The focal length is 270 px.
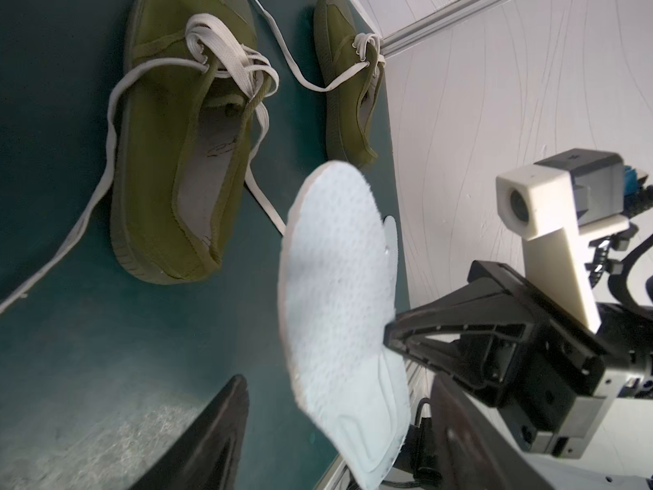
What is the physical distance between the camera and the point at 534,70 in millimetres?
532

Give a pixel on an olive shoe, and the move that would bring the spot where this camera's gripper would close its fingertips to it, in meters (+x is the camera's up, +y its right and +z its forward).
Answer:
(178, 169), offset (0.093, -0.099, 0.082)

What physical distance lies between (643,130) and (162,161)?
74.3cm

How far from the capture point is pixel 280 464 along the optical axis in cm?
29.6

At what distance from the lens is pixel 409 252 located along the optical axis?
0.704 metres

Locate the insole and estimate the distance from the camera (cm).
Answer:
[339,297], 12.5 cm

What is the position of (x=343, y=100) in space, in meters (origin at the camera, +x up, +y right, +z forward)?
(0.185, 0.024, 0.369)

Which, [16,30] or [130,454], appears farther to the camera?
[130,454]

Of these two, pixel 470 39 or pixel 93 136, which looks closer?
pixel 93 136

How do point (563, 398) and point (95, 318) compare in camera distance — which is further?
point (95, 318)

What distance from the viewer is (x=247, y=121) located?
7.57 inches

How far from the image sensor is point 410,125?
0.666m

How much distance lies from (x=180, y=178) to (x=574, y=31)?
73.6 cm

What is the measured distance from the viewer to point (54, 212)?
0.166 metres

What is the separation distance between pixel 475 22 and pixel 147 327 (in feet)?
2.551

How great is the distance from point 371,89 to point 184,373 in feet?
1.241

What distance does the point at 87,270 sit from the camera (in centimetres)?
17.6

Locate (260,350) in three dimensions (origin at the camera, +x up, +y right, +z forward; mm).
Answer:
(-99, -66, 282)

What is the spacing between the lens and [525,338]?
15.4 cm
